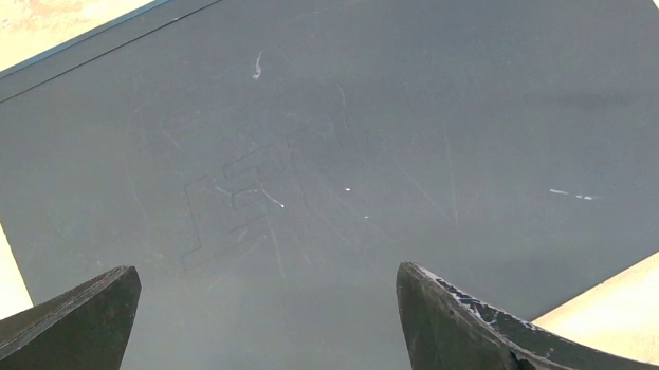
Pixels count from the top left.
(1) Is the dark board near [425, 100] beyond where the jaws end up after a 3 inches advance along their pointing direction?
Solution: Yes
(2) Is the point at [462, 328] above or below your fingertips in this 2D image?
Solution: Below
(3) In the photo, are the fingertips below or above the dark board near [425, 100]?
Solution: Below
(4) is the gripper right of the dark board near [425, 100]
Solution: No
